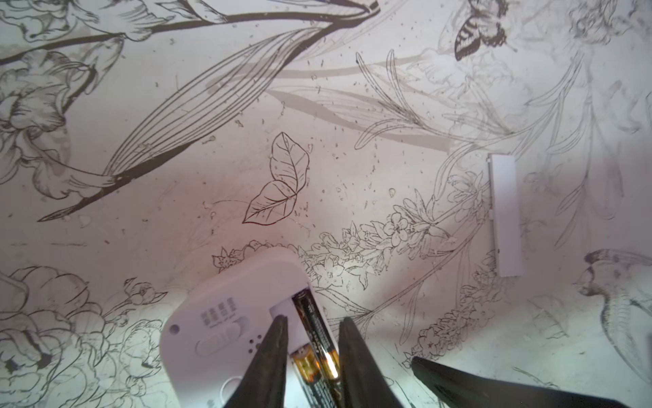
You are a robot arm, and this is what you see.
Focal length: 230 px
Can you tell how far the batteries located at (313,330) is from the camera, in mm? It's roughly 119 millimeters from the lens.
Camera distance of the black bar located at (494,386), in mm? That's 106 millimeters.
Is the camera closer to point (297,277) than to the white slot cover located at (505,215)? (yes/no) Yes.
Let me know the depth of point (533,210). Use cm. It's about 20.2 centimeters away.
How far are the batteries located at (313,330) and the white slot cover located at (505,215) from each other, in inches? I'd say 7.3 inches.
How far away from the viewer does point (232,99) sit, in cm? 16.2 centimeters, roughly.
